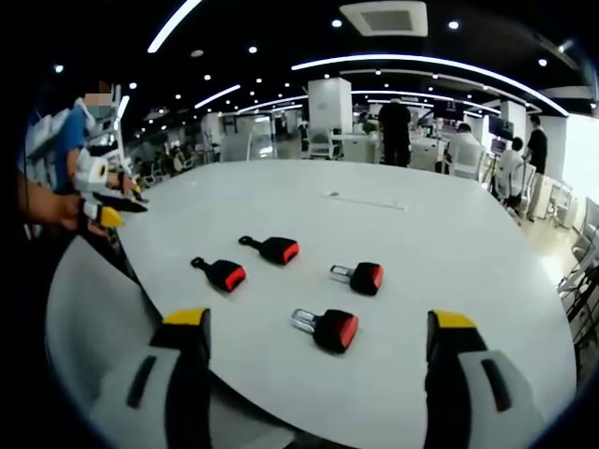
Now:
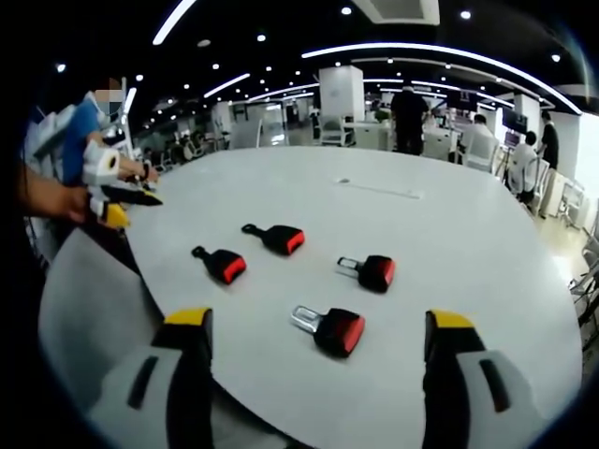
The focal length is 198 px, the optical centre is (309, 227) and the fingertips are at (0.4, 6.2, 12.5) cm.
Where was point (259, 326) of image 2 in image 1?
[261, 329]
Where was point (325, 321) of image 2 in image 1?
[322, 321]
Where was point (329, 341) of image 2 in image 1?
[326, 338]
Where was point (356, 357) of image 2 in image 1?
[352, 353]
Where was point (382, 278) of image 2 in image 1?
[372, 282]
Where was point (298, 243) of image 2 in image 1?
[293, 253]
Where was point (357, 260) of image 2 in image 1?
[349, 267]
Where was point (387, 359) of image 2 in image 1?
[381, 354]
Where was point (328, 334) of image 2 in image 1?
[325, 332]
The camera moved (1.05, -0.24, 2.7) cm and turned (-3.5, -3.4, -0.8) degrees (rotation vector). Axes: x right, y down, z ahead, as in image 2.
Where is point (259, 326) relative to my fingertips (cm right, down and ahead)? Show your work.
Same point in image 1: (261, 329)
Lens distortion: noticeable, but triangulation still works here
With the camera's turn undone = (261, 329) rotated by (3.5, 3.4, 0.8) degrees = (273, 312)
Disparity in x = 273 − 259 = 14 px
Pixels from centre = 273 − 309 = -36 px
Depth = (focal length × move right − pixels from centre × move ahead) ÷ disparity = (198 × 1.05 − (-36) × 2.7) ÷ 14 = (207.9 − (-97.2)) ÷ 14 = 305.1 ÷ 14 = 21.8 cm
Right of the camera ≈ -6.2 cm
Down from the camera ≈ 12.3 cm
From the fingertips = (right, down, depth) − fingertips = (-6.2, 12.3, 21.8) − (0.4, 6.2, 12.5) = (-6.6, 6.1, 9.3) cm
Is that point where the fingertips would close? no
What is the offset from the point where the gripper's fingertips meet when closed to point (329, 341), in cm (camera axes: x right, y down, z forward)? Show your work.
Same point in image 1: (326, 338)
Lens distortion: noticeable, but triangulation still works here
With the camera's turn undone = (326, 338) rotated by (3.5, 3.4, 0.8) degrees = (336, 324)
Disparity in y = 324 − 341 = -17 px
Pixels from centre = 324 − 227 = 97 px
Depth = (focal length × move down − pixels from centre × move ahead) ÷ disparity = (198 × (-0.24) − 97 × 2.7) ÷ (-17) = (-47.52 − 261.9) ÷ (-17) = -309.42 ÷ (-17) = 18.2 cm
Right of the camera ≈ 2.0 cm
Down from the camera ≈ 11.9 cm
From the fingertips = (right, down, depth) − fingertips = (2.0, 11.9, 18.2) − (0.4, 6.2, 12.5) = (1.6, 5.7, 5.7) cm
Is that point where the fingertips would close? no
